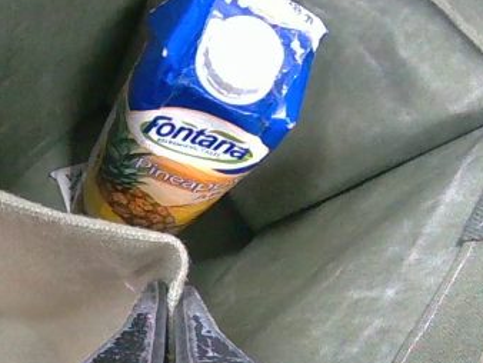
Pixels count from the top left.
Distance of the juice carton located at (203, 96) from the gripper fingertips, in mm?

98 millimeters.

